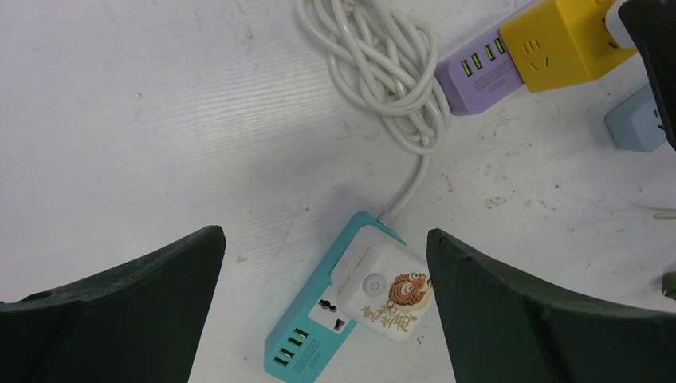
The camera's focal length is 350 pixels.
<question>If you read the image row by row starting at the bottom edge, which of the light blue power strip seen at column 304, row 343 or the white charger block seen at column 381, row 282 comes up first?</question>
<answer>the light blue power strip</answer>
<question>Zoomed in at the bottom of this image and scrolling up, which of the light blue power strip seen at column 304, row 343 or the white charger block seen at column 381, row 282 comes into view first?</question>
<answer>the light blue power strip</answer>
